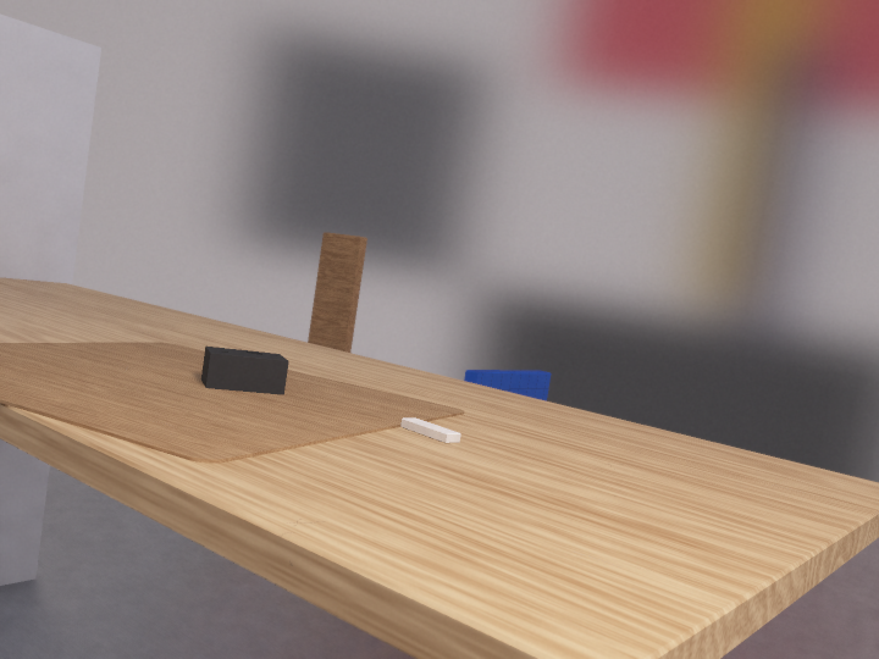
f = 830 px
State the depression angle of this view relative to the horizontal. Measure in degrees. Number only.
4

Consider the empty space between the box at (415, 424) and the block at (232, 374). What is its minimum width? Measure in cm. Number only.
13.4

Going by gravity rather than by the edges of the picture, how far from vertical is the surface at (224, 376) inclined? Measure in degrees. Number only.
0

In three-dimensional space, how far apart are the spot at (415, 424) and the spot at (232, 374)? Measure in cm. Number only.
18.9

